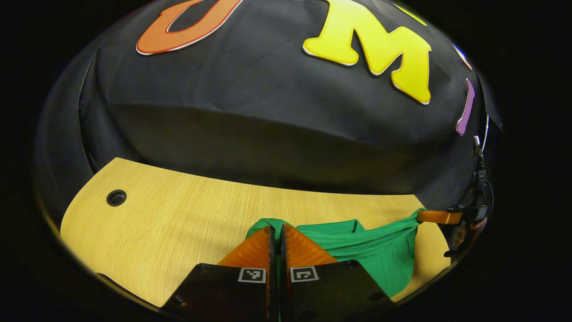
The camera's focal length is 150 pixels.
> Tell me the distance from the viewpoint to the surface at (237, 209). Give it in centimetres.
29.9 cm
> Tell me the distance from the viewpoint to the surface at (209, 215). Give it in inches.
10.2 in
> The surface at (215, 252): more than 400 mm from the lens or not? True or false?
False
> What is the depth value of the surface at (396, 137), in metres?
0.360 m
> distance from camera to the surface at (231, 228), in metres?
0.248 m
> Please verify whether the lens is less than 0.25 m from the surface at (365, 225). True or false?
False
